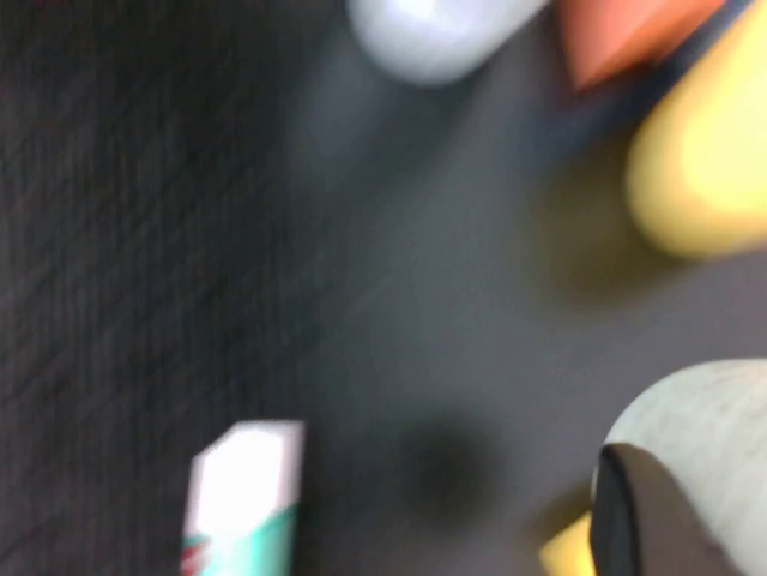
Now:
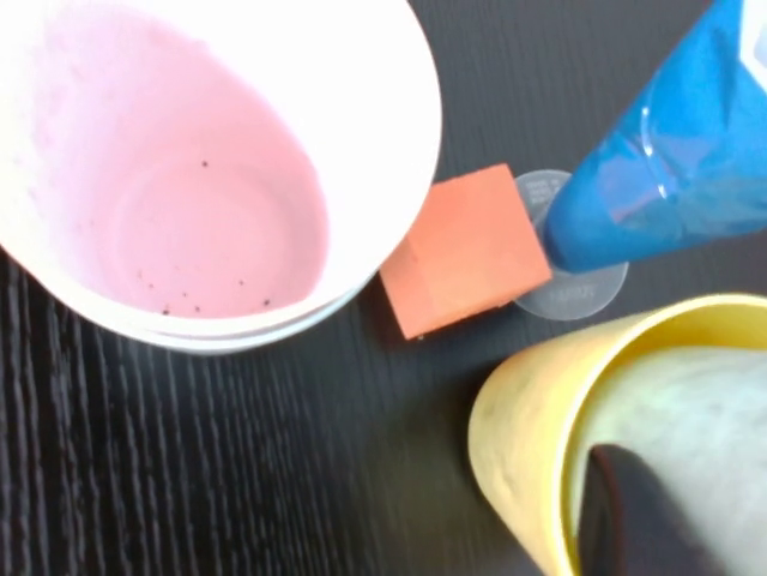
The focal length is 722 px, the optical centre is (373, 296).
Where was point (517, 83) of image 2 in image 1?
out of view
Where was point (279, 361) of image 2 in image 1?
[461, 121]
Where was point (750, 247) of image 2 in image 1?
out of view
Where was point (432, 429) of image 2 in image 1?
[580, 182]
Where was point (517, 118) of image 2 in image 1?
out of view
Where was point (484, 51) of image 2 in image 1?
out of view
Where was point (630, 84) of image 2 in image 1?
out of view
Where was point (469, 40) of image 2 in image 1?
out of view
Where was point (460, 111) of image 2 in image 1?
out of view
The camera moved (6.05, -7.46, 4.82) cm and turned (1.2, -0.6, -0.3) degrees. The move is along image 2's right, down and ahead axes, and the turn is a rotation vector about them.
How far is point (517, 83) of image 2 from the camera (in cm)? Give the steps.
Match in image 1: out of view, so can't triangulate
Depth by eye ~ 24.4 cm
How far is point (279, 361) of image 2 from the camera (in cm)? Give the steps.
Match in image 1: (461, 121)
Lens distortion: small
Without the rotation = (461, 121) rotated by (-1.2, 0.6, 0.3) degrees = (469, 137)
Shift in y = 137 - 361 = -224 px
Pixels from centre = 137 - 296 = -159 px
Depth = (focal length * move down - pixels from centre * move ahead) / shift = (722 * (-7.46) - (-159) * 4.82) / (-224) = (-5386.12 - (-766.38)) / (-224) = -4619.74 / (-224) = 20.6 cm
